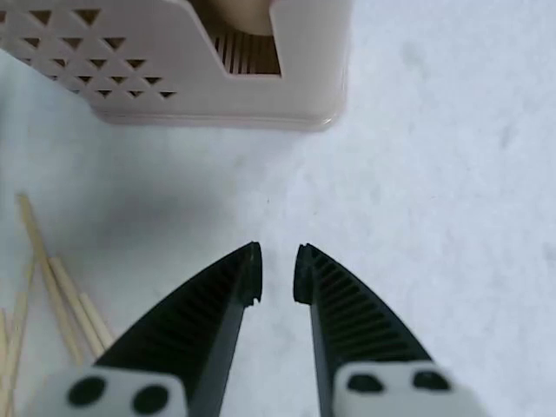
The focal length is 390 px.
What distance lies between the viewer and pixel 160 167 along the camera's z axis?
0.713ft

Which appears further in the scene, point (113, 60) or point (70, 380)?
point (113, 60)

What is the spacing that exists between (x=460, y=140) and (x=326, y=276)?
4.98 inches

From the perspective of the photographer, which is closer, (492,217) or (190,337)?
(190,337)

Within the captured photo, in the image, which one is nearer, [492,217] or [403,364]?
[403,364]

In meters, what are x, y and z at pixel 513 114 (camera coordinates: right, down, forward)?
(0.118, -0.049, 0.203)

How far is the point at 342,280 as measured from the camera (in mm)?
119

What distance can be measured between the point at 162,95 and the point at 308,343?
0.141 metres

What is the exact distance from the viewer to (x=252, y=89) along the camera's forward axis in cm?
17.5

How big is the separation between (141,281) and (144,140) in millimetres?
78

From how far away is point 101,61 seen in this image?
159 millimetres

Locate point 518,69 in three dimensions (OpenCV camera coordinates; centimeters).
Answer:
(12.2, -7.3, 20.7)

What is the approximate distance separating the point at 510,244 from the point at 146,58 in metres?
0.185

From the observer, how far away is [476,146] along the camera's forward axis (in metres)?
0.202

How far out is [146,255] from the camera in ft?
0.689

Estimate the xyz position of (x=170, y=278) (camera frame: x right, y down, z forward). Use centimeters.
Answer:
(-6.1, 3.7, 20.7)

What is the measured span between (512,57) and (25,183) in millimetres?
276

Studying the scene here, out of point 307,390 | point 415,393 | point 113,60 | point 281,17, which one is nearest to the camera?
point 415,393

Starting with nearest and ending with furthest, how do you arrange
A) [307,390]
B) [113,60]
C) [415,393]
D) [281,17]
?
[415,393], [281,17], [113,60], [307,390]

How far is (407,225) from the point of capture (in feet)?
0.655

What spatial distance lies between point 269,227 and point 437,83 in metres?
0.118

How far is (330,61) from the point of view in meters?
0.152

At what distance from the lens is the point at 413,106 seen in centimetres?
20.9
